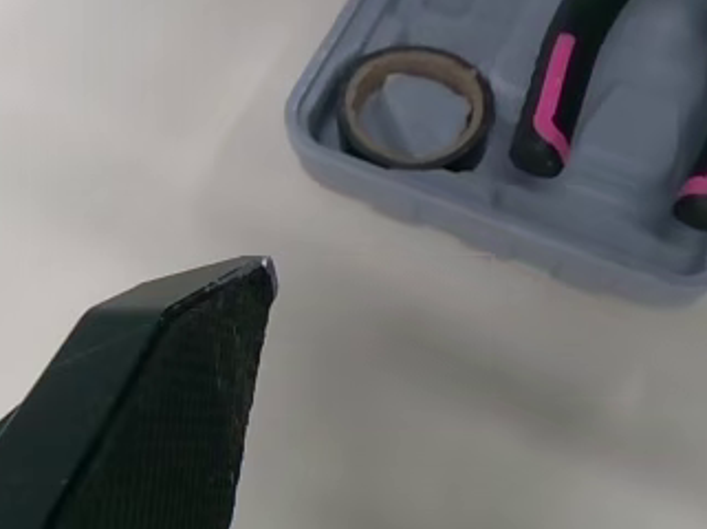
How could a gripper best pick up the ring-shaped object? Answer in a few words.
Grip its wall, lift straight up.
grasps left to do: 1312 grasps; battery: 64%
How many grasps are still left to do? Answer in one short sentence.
There are 1312 grasps left to do.
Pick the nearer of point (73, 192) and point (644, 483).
point (644, 483)
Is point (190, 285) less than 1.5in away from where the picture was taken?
no
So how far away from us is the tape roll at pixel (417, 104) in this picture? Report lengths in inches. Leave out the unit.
9.4
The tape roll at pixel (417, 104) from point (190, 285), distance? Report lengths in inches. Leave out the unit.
6.3
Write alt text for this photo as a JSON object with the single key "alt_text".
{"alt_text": "A dark gripper finger over a pale surface, near a grey-blue tray holding a roll of tape and black and pink handles."}
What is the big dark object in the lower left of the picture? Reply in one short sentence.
It is a black gripper finger with a pointed tip.
